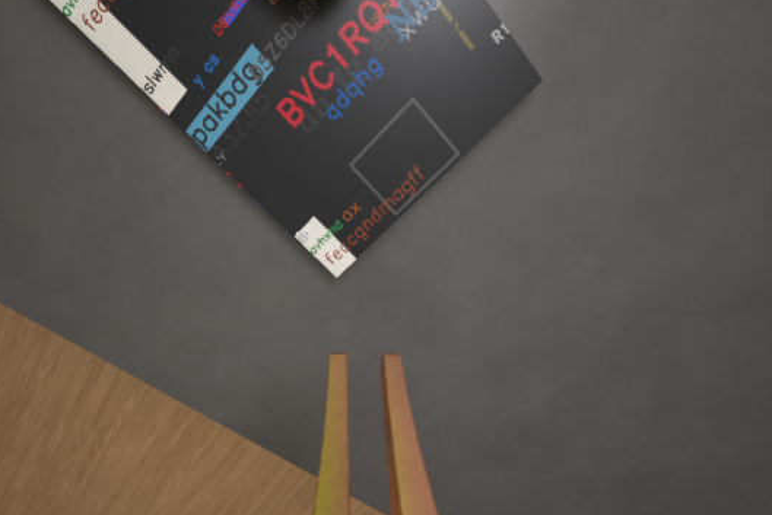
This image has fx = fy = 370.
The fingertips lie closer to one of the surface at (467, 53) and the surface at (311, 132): the surface at (311, 132).
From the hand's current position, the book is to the left.
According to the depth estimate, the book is 7.1 in from the camera.
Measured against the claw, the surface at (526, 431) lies right.
